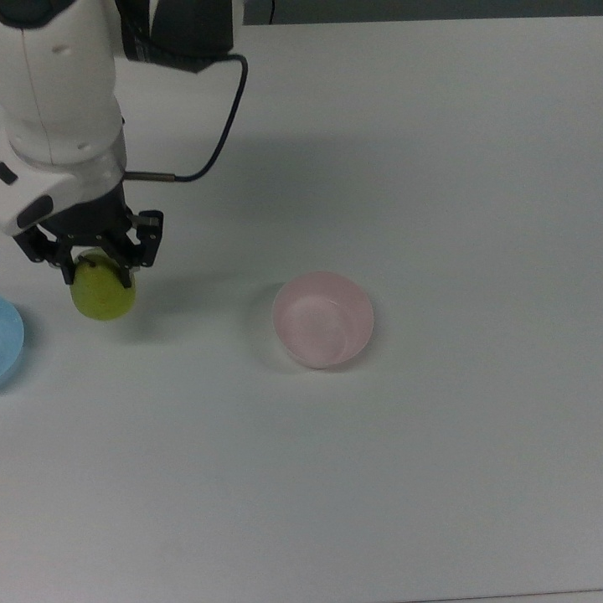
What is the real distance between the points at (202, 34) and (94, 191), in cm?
14.8
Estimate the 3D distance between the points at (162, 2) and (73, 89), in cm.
9.7
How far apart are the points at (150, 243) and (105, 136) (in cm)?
15.4
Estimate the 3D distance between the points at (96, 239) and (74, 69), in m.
0.216
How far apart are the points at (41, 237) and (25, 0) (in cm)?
30.2
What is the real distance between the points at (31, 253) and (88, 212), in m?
0.123
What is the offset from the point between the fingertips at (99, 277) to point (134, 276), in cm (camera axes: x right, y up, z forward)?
3.9, 0.0, -1.4
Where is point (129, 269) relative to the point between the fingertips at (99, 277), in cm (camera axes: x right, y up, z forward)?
3.6, 0.8, -2.7
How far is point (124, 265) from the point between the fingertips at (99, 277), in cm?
5.5
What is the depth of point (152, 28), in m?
0.547
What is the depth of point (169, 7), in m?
0.537
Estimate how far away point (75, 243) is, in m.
0.702
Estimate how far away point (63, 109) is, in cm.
51.1
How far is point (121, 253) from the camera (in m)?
0.709
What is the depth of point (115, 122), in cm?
56.9
